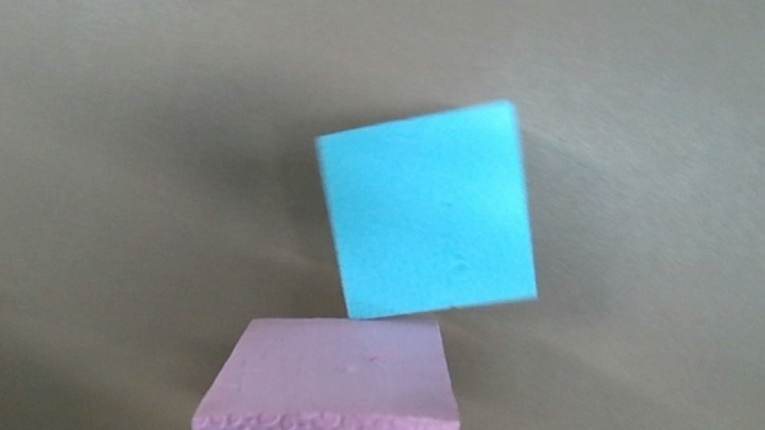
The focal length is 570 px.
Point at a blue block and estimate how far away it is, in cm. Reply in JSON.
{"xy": [423, 191], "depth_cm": 16.6}
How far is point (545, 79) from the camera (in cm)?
21.5
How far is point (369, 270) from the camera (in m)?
0.172
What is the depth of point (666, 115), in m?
0.211
